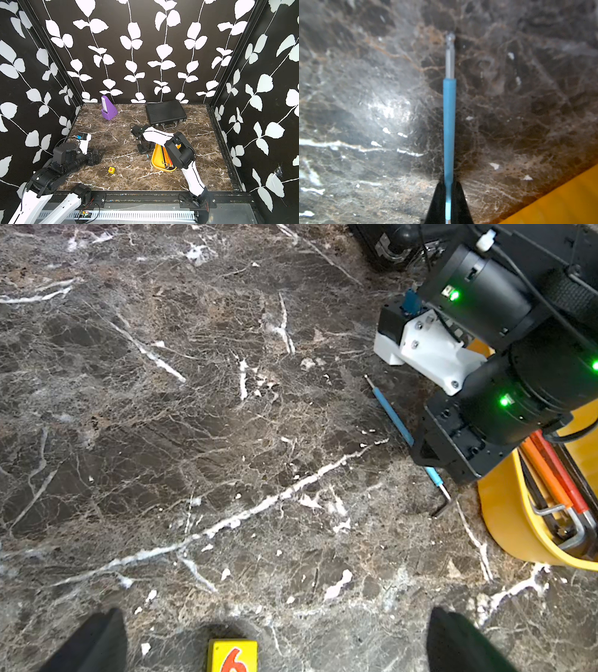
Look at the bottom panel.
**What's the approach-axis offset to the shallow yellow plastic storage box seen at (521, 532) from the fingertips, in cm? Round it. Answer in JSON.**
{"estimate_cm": 20}

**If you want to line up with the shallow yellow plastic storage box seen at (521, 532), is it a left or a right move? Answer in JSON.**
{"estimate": "right"}

